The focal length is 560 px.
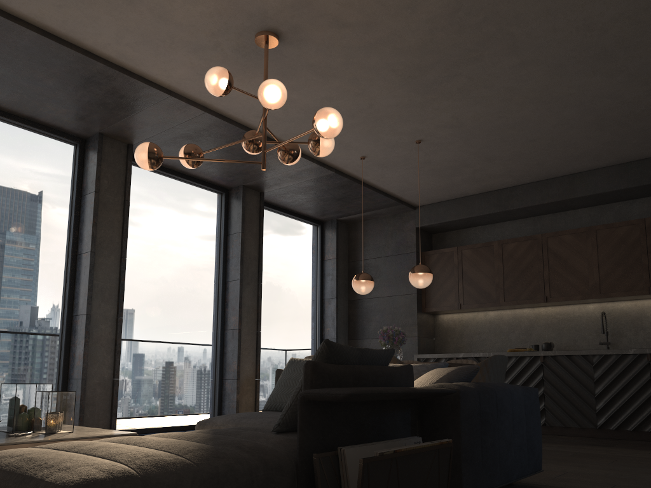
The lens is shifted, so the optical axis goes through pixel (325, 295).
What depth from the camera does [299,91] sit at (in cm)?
482

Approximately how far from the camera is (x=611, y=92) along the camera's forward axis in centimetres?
480

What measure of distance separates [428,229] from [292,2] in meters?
4.79

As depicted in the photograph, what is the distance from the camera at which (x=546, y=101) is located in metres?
4.97

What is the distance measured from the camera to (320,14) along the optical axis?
3801 millimetres

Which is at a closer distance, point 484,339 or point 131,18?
point 131,18

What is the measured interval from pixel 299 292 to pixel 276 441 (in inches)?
232

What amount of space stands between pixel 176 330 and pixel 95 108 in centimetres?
251

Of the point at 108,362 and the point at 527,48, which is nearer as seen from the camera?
the point at 527,48

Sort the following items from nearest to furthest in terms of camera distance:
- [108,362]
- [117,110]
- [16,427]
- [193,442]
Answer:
[193,442]
[16,427]
[117,110]
[108,362]

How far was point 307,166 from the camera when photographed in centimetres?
639

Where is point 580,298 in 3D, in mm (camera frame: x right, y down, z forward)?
(2996, 41, 6589)

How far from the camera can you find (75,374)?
5247mm

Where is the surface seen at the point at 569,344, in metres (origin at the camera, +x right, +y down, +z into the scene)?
(3.02, 0.61, 6.94)

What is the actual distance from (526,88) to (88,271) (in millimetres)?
4271

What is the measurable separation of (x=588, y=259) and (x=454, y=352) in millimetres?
2202

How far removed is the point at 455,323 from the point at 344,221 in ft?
7.45

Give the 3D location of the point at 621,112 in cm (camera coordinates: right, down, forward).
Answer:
(271, -168, 515)

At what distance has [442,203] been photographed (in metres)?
7.74

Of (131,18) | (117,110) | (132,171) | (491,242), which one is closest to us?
(131,18)

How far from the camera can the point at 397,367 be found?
2698 millimetres

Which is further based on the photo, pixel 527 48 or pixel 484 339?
pixel 484 339

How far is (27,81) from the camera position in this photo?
459cm
